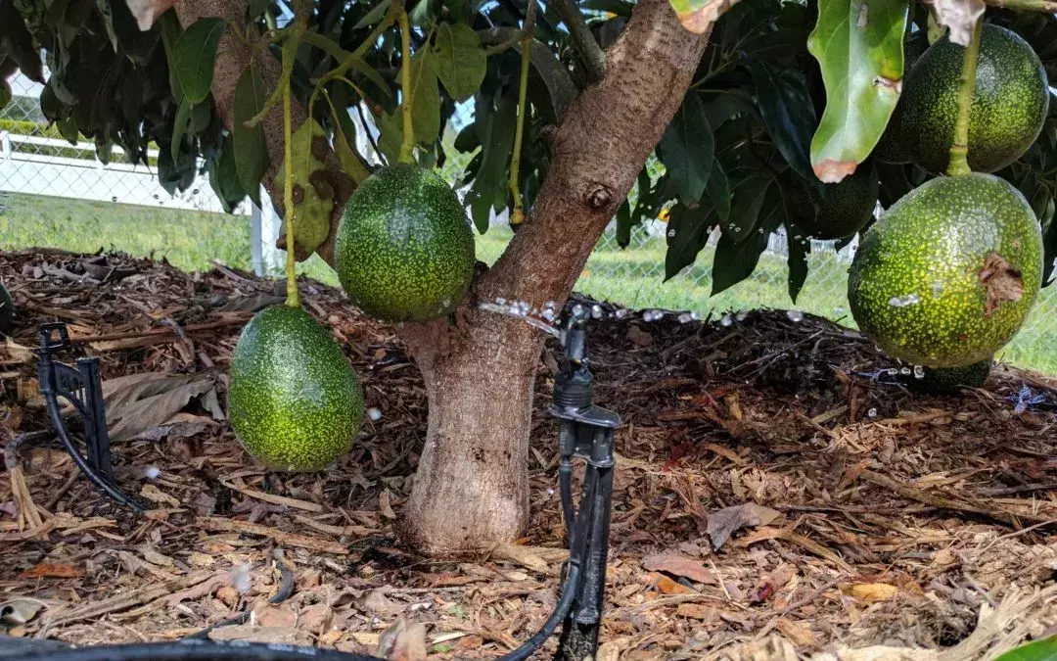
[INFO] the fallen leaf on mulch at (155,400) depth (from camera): 1111 millimeters
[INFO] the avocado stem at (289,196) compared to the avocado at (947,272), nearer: the avocado
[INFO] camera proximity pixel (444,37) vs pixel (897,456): pixel (444,37)
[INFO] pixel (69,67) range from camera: 1207 millimeters
